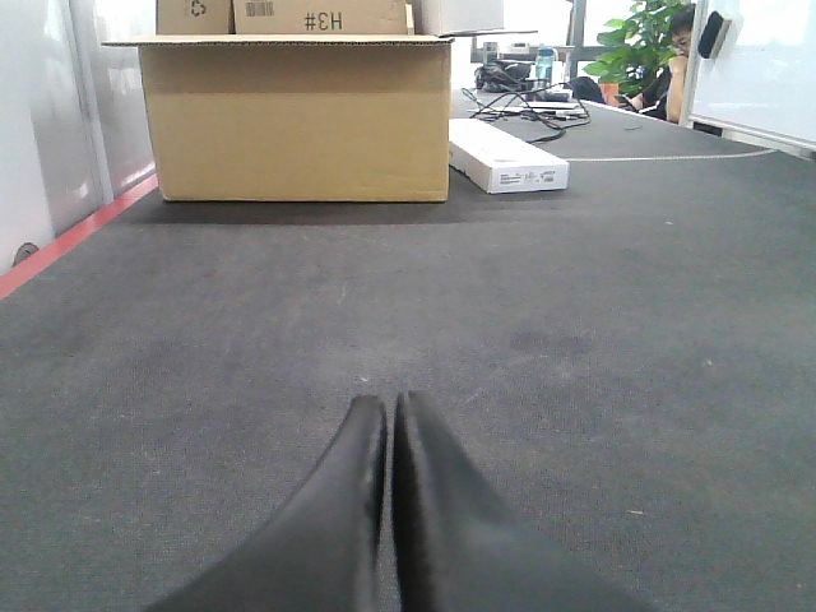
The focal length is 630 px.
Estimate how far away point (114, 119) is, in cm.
110.3
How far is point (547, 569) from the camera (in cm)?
6.6
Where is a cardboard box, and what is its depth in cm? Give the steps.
Position in the image: (301, 121)
Opposite edges: (148, 117), (447, 119)
Span in the image = √((447 - 148)² + (119 - 117)²) = 299 px
Actual span ≈ 44.5 cm
Distance = focal length · actual span / span in the image = 630 · 44.5 / 299 = 93.8 cm
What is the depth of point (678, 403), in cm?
45.4
